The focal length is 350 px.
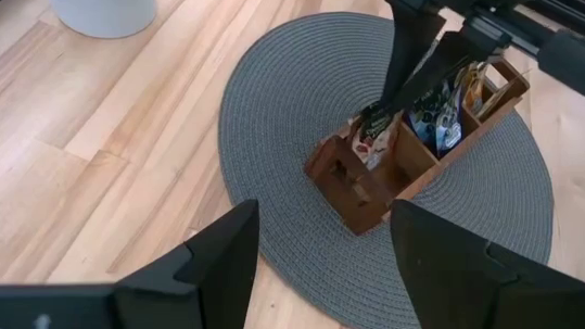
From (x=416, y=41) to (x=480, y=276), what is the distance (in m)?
0.215

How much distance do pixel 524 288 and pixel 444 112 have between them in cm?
28.3

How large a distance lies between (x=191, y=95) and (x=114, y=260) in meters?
0.157

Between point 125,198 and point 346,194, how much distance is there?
175mm

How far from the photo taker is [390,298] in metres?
0.291

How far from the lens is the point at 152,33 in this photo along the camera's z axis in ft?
1.139

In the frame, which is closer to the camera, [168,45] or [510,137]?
[168,45]

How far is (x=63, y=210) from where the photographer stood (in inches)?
10.12

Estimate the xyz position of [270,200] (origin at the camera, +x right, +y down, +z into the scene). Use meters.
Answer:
(-0.018, 0.030, 0.301)

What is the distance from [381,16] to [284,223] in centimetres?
31.5

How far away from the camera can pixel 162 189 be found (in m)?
0.283

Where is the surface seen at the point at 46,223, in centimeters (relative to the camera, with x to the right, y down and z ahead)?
(-17.6, 4.2, 25.0)

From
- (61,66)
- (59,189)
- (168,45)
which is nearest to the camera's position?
(59,189)

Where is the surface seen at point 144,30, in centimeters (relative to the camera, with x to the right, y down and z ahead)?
(-14.7, -13.3, 34.6)

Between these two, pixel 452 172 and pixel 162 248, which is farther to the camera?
pixel 452 172

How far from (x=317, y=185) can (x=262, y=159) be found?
2.15 inches

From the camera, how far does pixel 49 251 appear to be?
0.243m

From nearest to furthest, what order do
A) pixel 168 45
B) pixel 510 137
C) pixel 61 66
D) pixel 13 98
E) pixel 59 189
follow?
1. pixel 59 189
2. pixel 13 98
3. pixel 61 66
4. pixel 168 45
5. pixel 510 137

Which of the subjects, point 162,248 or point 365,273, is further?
point 365,273

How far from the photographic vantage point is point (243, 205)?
9.8cm

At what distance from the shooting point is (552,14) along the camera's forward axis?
566mm

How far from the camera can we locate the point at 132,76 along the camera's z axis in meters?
0.320

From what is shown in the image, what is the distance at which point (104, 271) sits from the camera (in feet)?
0.810
